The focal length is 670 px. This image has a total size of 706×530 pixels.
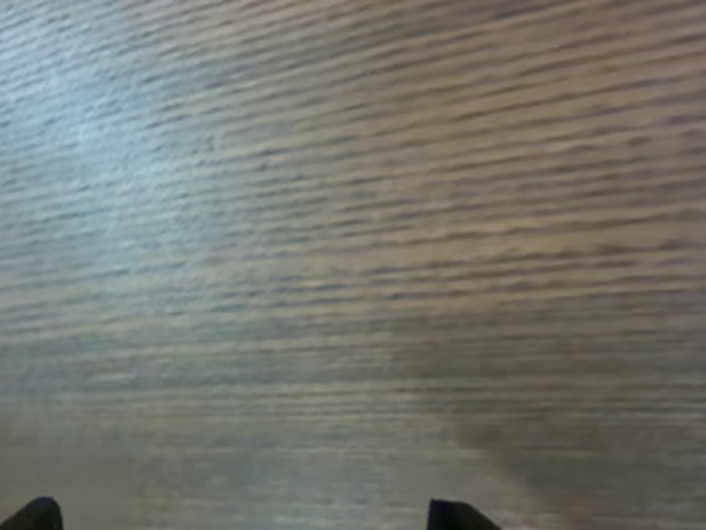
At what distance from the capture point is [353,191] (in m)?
0.142

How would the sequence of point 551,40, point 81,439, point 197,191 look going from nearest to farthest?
point 551,40 → point 197,191 → point 81,439

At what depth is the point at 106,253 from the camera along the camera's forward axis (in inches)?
6.25

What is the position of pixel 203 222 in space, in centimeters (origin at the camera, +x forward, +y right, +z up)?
(15.1, -3.4, 1.0)

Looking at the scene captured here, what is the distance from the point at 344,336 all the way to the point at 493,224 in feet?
0.129

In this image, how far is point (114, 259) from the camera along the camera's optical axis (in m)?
0.159

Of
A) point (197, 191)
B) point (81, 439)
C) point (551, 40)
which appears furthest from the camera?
point (81, 439)

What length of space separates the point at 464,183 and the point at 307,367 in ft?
0.174

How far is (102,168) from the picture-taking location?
15.4 cm

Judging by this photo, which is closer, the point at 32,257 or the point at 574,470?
the point at 574,470

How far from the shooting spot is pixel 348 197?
5.61 inches

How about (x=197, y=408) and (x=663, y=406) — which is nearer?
(x=663, y=406)

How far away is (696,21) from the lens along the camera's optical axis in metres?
0.123

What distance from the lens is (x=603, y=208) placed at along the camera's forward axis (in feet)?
0.434

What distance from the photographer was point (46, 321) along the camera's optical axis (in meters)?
0.167

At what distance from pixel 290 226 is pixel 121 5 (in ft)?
0.205

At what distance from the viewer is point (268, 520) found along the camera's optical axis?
0.163 meters

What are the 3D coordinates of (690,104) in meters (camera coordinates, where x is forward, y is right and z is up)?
(0.126, 0.057, 0.028)

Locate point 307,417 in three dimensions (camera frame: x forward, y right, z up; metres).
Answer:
(0.155, -0.011, -0.035)

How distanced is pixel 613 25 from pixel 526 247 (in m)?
0.042

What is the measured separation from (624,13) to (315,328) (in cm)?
8.3

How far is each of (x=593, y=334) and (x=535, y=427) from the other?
2.3 cm

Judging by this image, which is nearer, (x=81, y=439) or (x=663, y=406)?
(x=663, y=406)
